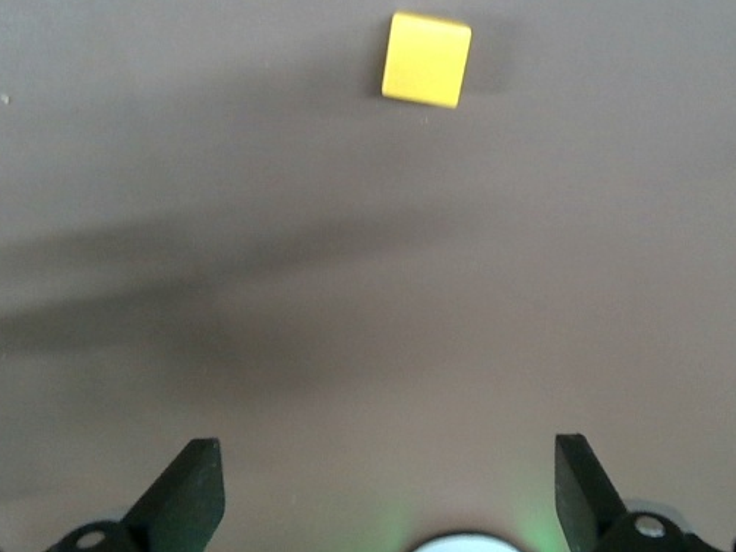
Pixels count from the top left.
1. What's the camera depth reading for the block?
Roughly 14.5in.
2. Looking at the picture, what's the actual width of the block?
Roughly 2.1in.
